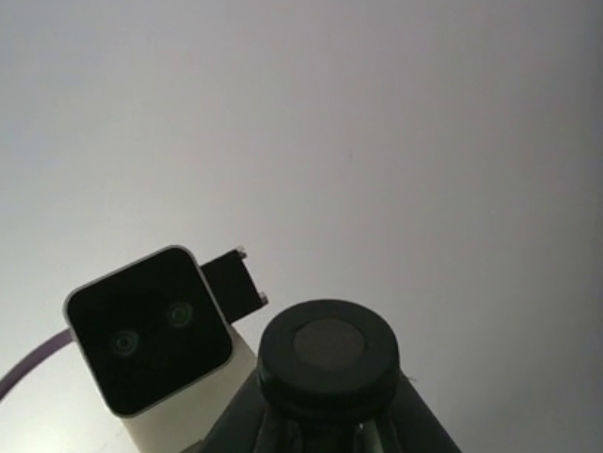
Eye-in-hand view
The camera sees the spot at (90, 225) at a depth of 72.1 centimetres.
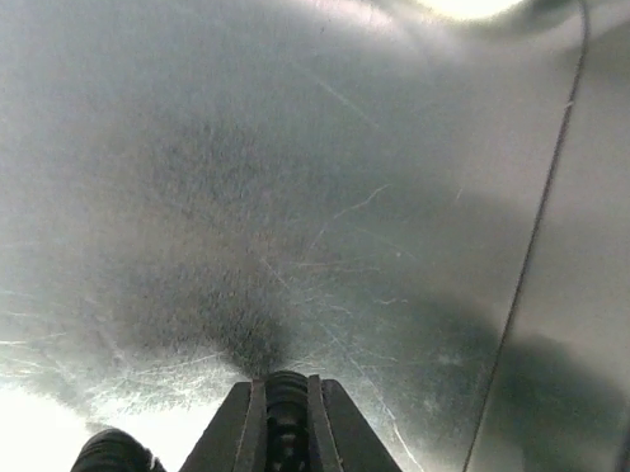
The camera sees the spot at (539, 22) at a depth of 12.4 centimetres.
